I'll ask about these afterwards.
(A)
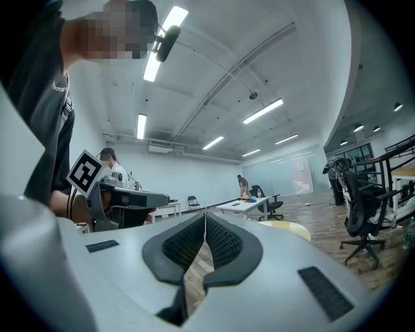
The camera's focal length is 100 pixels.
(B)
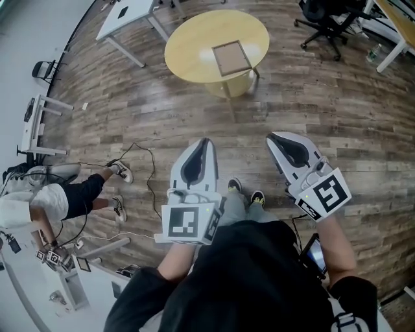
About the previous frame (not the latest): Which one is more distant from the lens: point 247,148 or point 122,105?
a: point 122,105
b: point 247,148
b
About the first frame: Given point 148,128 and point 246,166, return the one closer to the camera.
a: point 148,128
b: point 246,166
a
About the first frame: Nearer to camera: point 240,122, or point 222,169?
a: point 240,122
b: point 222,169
a
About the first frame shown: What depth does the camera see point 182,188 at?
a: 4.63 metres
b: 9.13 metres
a
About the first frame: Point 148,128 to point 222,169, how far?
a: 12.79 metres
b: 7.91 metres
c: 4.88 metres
c
